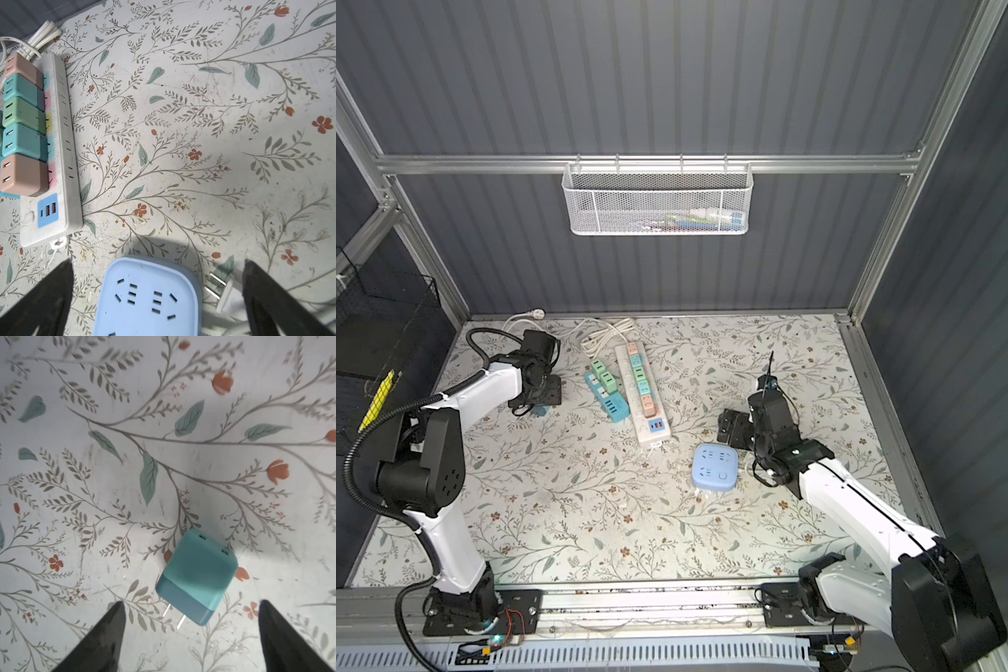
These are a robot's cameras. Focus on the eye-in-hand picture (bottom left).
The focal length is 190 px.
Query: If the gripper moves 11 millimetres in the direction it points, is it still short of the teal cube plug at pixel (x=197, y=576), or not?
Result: Yep
